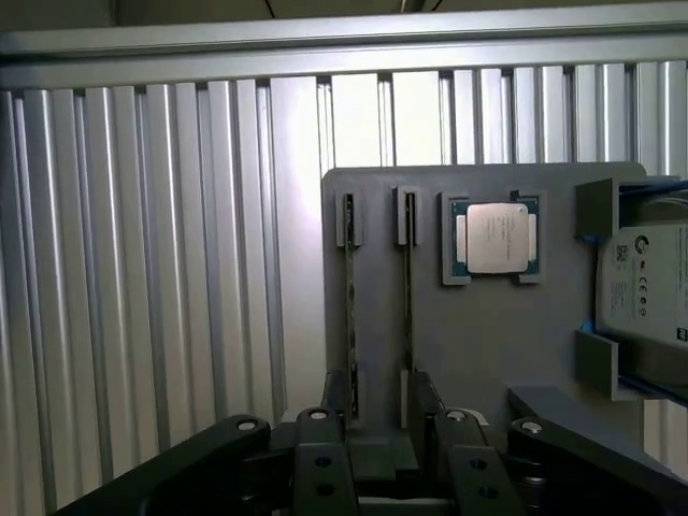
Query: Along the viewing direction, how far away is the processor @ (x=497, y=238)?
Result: 25.5 cm
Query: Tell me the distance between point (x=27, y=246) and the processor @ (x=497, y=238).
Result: 30.3 cm
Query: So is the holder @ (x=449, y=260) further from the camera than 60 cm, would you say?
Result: no
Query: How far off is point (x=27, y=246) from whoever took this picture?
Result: 27.8 cm
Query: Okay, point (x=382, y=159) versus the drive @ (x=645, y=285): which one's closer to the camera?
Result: the drive @ (x=645, y=285)
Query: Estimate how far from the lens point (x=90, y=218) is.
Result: 27.7 cm
